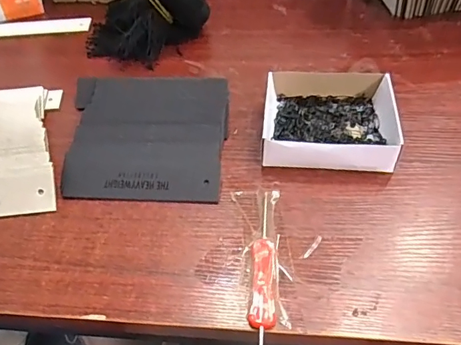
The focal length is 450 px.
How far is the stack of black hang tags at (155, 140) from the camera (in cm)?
38.5
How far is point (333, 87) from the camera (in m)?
0.37
